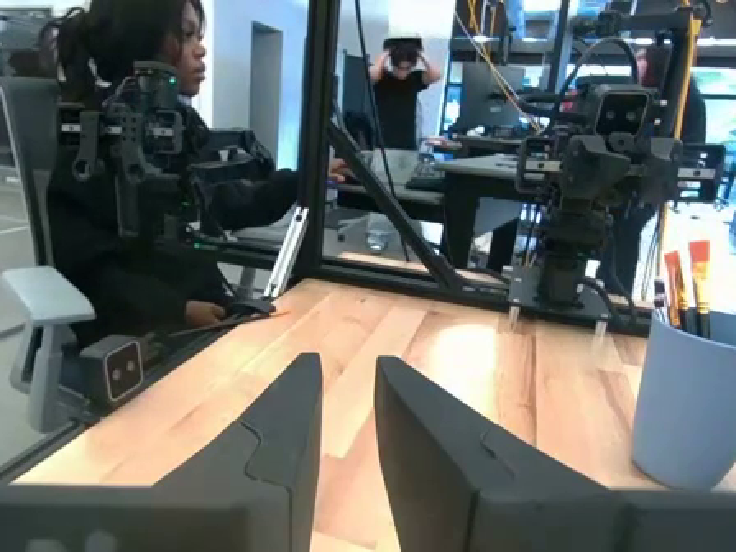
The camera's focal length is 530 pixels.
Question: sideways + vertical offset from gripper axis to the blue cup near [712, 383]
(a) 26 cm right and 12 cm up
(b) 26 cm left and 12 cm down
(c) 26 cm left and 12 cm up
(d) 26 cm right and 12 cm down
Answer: (d) 26 cm right and 12 cm down

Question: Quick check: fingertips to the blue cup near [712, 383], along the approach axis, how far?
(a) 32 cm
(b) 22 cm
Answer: (b) 22 cm

